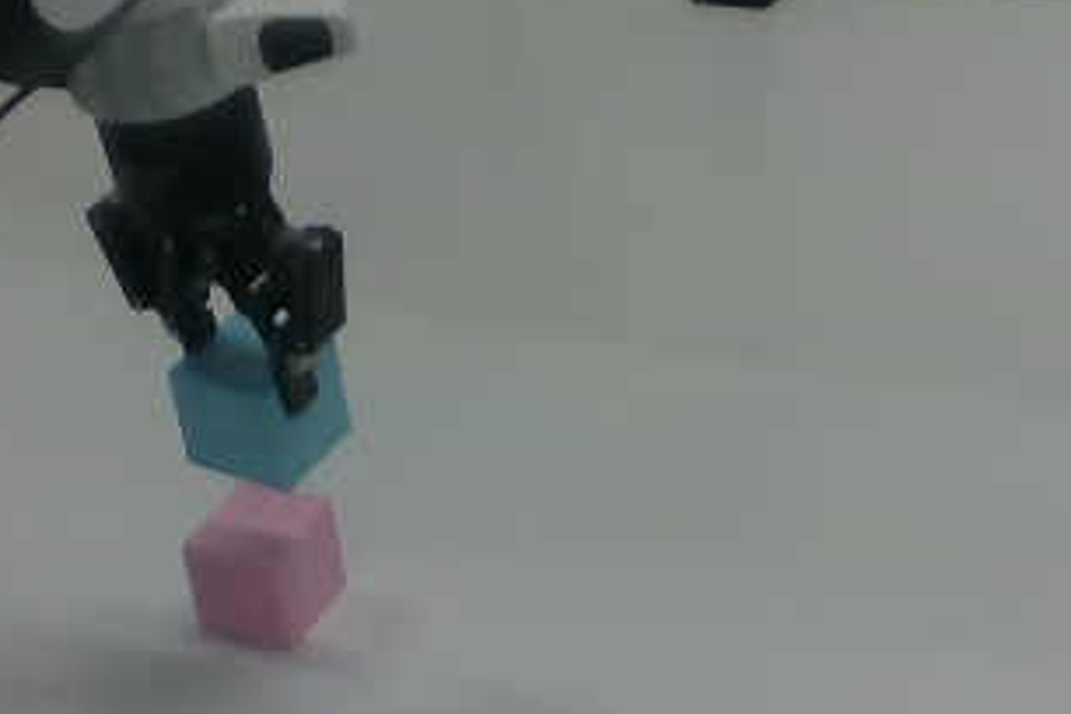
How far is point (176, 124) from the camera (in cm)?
94.7
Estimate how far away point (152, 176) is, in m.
0.955
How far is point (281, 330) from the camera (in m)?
1.014
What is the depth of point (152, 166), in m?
0.951
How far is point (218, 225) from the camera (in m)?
0.990
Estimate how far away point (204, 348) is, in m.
1.073
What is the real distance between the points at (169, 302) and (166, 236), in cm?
5.2
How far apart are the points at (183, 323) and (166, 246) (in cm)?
6.2
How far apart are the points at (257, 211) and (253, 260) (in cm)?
2.5
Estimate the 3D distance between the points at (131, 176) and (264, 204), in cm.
6.4
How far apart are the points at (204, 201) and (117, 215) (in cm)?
9.4
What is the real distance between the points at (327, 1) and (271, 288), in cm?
14.8
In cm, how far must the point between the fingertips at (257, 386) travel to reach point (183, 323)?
4.9
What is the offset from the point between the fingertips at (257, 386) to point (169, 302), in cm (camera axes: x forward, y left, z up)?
-2.3, 4.1, 4.1
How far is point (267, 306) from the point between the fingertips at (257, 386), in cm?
7.1
